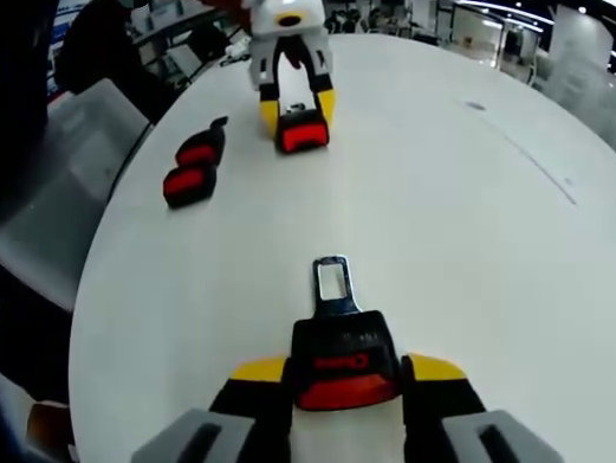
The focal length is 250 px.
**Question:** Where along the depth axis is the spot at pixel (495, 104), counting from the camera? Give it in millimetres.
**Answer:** Approximately 343 millimetres.

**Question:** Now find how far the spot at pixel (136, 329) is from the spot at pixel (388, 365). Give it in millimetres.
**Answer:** roughly 176 millimetres

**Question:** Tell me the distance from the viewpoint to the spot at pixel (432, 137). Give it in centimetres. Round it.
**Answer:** Close to 25 centimetres.

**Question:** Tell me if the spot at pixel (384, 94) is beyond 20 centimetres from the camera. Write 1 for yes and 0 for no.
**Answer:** 1

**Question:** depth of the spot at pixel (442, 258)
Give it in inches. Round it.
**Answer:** It's roughly 6 inches from the lens.

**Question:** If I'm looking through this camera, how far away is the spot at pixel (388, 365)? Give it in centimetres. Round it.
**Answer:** Close to 9 centimetres.

